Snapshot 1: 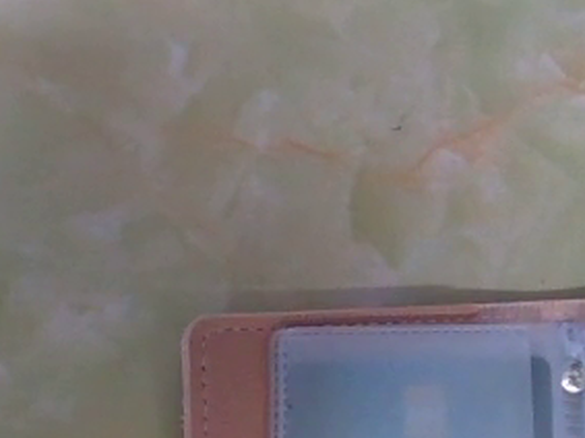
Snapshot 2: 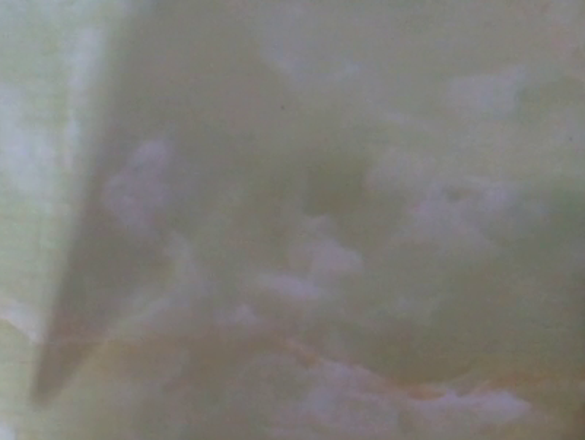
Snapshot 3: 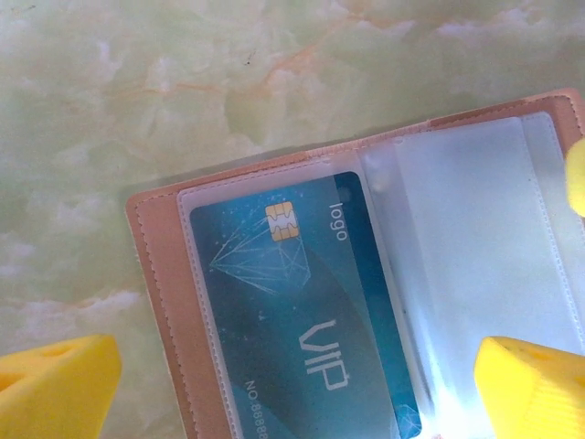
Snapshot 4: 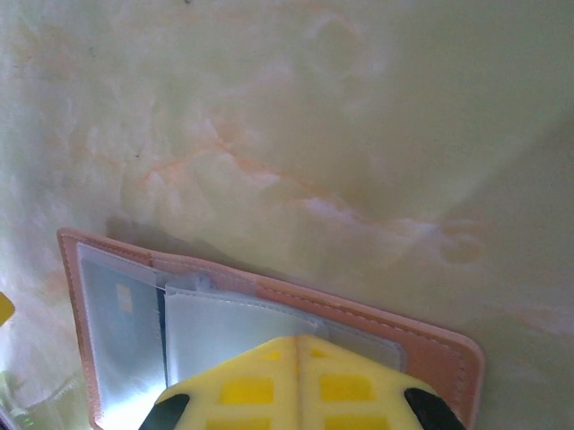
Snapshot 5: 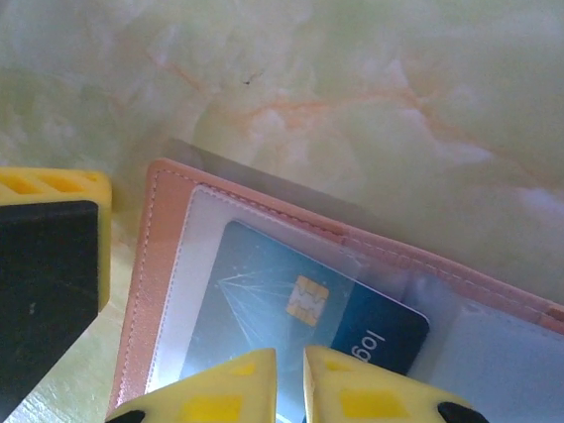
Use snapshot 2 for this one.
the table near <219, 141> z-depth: 9.2 cm
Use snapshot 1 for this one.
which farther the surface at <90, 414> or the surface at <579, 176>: The surface at <579, 176>
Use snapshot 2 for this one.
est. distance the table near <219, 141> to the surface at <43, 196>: 3.1 cm
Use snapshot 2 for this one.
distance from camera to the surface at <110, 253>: 9.2 cm
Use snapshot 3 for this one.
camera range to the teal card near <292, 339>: 11.3 cm
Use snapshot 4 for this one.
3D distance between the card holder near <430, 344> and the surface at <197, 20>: 10.4 cm
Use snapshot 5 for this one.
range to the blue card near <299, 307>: 10.0 cm
